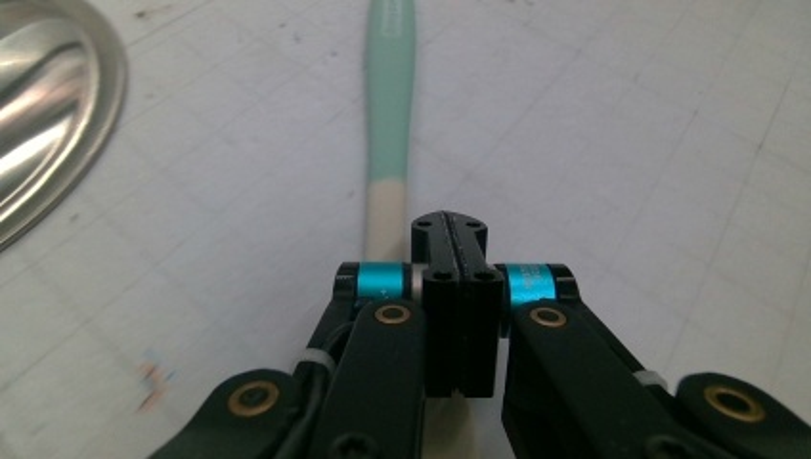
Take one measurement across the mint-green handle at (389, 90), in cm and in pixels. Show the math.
True size ≈ 1.5 cm
Edge pixels: (368, 90), (412, 90)
Size in pixels = 412 - 368 = 44 px
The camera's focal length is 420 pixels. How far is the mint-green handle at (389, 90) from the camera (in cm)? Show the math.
Depth = focal length × true size / size in pixels = 420 × 1.5 / 44 = 14.3 cm
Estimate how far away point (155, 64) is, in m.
0.144
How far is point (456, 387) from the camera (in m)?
0.078
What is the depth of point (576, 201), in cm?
12.9
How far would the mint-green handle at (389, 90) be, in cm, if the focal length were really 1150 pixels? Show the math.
Depth = focal length × true size / size in pixels = 1150 × 1.5 / 44 = 39.2 cm
